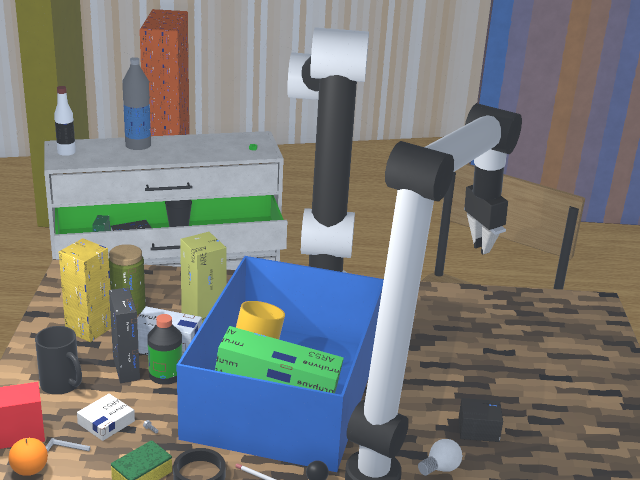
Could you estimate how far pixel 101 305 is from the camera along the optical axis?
2.080m

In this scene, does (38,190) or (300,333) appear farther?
(38,190)

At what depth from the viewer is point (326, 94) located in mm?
2058

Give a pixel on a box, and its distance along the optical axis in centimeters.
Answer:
(202, 273), 205.0 centimeters

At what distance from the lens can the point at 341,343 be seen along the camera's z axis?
2.124 metres

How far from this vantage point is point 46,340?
1944mm

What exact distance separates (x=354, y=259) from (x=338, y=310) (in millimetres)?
2017

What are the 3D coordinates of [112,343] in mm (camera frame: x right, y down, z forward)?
(-420, 210, 2023)

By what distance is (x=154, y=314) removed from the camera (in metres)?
2.055

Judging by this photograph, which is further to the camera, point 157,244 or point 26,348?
point 157,244

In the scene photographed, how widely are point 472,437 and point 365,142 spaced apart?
339.9 cm

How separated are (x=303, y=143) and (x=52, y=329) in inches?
128.51

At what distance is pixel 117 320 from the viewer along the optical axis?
1898mm

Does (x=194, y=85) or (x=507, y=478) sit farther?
(x=194, y=85)

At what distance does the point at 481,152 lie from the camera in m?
1.687

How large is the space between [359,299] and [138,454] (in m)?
0.575

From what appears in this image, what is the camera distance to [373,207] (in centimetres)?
452.6

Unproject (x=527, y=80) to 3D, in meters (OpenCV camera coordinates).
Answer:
(0.870, -0.669, 4.186)
